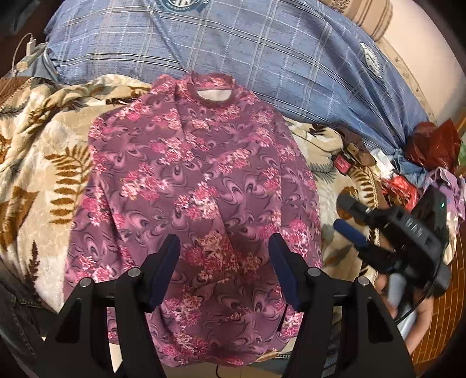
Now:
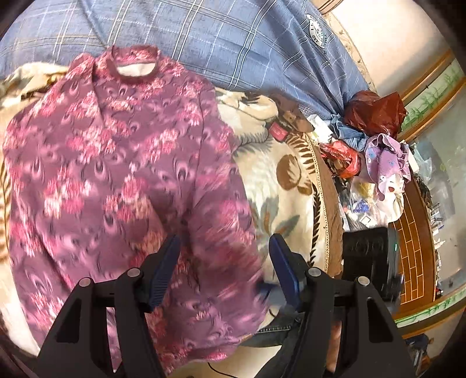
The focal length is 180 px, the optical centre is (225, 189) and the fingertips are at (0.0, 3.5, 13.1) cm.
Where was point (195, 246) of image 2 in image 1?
[249, 251]
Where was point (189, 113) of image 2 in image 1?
[260, 136]
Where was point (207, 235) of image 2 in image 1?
[263, 244]
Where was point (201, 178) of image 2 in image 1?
[267, 194]
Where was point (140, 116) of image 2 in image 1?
[217, 135]
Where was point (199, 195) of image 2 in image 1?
[265, 208]
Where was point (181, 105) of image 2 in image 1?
[253, 129]
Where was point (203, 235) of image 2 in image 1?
[259, 243]
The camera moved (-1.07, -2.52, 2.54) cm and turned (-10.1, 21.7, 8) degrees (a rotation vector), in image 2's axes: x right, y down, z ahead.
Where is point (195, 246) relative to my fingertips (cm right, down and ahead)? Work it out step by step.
In image 1: (249, 251)
Lens distortion: small
With the camera's turn undone = (249, 251) rotated by (10.1, -21.7, -8) degrees = (186, 219)
Shift in y = 219 - 246 = -27 px
Pixels from centre = 219 - 189 = 30 px
Depth = (focal length * move down - pixels from centre * move ahead) / shift = (180 * (-2.52) - 30 * 2.54) / (-27) = (-453.6 - 76.2) / (-27) = -529.8 / (-27) = 19.6 cm
Right of the camera ~ -3.5 cm
Down from the camera ~ 6.5 cm
Offset = (right, down, depth) - fingertips = (-3.5, 6.5, 19.6) - (0.0, 3.5, 13.1) = (-3.5, 3.0, 6.5) cm
If I closed now, would that point be between the fingertips? no
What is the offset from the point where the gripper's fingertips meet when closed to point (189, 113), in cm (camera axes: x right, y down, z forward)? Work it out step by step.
In image 1: (260, 136)
Lens distortion: too large to triangulate
Depth by eye ~ 26.3 cm
Right of the camera ~ -5.7 cm
Down from the camera ~ -12.1 cm
Offset = (right, down, depth) - fingertips = (-5.7, -12.1, 26.3) - (0.0, 3.5, 13.1) = (-5.7, -15.6, 13.2) cm
If I closed now, would that point be between the fingertips? no
